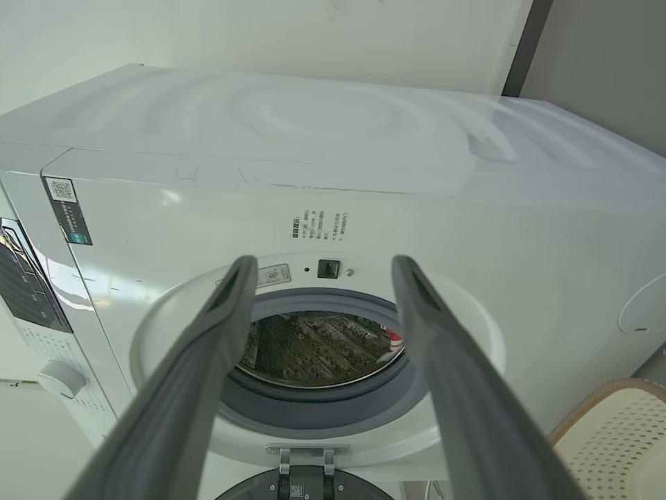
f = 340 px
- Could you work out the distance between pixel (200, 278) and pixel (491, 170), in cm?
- That's roughly 32 cm.
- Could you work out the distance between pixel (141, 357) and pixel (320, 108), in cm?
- That's roughly 42 cm.
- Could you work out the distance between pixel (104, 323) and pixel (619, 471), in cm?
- That's roughly 73 cm.
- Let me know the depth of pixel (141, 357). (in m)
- The depth is 0.42 m.
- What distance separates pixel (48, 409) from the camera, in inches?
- 47 in, roughly.
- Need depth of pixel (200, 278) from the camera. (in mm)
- About 340 mm.
